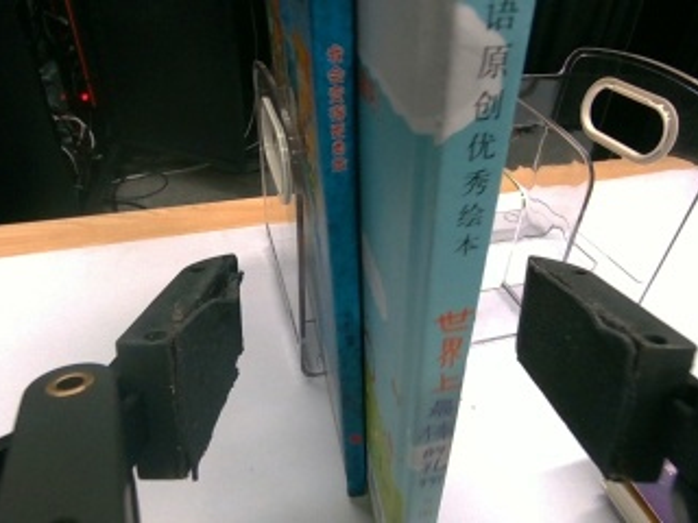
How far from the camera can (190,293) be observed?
0.083 metres

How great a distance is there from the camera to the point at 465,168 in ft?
0.214

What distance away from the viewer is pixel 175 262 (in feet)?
1.192

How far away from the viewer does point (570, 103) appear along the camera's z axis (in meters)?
0.361

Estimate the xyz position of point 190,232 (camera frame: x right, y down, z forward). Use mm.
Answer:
(-138, -25, 409)

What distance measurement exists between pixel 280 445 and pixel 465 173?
213mm

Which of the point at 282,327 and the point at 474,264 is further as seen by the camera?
the point at 282,327

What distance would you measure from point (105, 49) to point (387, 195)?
1930 mm

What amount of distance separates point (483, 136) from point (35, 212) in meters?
1.607

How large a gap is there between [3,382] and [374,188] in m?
0.275

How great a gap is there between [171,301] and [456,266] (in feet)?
0.158

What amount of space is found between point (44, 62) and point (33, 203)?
1.695 feet

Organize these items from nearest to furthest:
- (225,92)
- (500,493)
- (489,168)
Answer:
(489,168) → (500,493) → (225,92)

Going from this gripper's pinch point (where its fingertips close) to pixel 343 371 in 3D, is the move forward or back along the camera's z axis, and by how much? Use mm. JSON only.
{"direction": "forward", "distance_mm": 51}

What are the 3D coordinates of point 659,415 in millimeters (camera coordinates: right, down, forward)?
(47, 23, 72)

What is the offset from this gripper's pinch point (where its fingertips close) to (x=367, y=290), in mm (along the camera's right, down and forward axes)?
(-2, 0, 19)

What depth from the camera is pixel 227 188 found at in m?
1.807

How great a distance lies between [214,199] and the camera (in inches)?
68.58

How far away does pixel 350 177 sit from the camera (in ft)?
0.390

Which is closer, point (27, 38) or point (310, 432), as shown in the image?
point (310, 432)

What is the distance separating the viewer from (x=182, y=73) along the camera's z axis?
1.562m

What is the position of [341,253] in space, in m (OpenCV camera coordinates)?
(-0.002, -0.002, 0.133)

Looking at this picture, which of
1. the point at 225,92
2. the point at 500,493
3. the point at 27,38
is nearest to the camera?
the point at 500,493

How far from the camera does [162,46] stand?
153.6 cm

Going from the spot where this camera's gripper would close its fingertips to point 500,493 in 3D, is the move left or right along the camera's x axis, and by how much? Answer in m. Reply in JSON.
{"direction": "right", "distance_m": 0.066}

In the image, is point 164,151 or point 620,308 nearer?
point 620,308

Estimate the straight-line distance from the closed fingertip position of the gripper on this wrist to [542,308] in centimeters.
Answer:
3.7
